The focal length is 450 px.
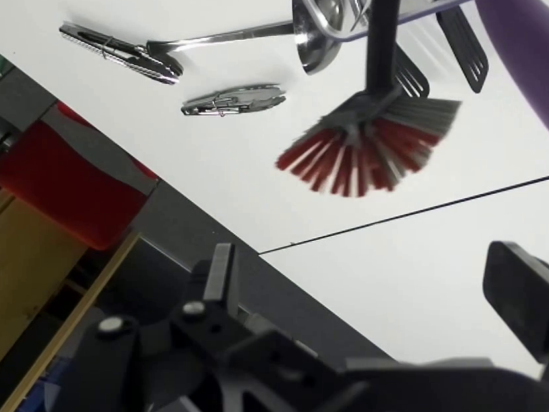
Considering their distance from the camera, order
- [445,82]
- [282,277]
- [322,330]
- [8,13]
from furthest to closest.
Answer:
[322,330], [282,277], [8,13], [445,82]

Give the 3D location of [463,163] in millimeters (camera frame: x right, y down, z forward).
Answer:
(224, -50, 541)

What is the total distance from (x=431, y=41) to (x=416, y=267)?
443 millimetres

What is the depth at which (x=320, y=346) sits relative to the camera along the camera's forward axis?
13.582ft

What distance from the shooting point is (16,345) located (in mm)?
4125

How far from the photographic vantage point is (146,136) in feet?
2.762

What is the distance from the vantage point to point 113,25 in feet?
2.074

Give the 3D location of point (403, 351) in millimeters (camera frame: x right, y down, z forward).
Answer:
(319, 359, 1122)

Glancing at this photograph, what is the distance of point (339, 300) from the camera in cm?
105.8

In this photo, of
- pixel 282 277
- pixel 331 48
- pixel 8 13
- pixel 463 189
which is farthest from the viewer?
pixel 282 277

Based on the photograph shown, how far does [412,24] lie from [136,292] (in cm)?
520.6

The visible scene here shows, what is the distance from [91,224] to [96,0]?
117.7 cm

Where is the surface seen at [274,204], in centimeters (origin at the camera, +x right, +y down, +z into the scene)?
(0.0, -0.3, 82.6)

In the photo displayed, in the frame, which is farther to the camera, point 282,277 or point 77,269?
point 77,269

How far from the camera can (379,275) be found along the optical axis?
865 mm

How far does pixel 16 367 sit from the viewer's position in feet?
13.369

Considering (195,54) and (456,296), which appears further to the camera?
(456,296)

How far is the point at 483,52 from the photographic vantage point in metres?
0.398

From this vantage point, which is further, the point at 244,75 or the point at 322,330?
the point at 322,330

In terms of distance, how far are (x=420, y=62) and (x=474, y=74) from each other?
74 millimetres

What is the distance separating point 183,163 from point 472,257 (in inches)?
20.76

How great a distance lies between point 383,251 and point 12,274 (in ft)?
12.673

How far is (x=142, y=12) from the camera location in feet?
1.918
